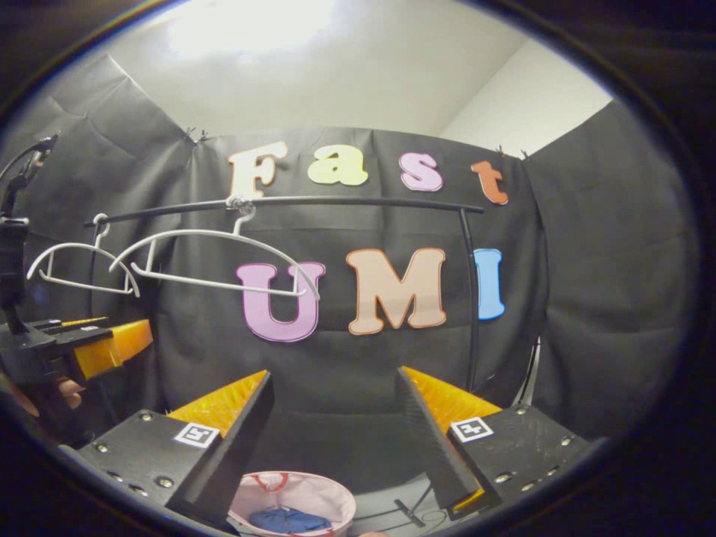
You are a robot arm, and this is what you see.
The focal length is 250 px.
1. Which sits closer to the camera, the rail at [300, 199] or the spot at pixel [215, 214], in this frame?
rail at [300, 199]
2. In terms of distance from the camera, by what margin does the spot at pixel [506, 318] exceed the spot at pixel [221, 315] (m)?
0.138
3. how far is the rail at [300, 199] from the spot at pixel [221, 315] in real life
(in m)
0.552
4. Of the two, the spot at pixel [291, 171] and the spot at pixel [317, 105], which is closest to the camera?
spot at pixel [291, 171]
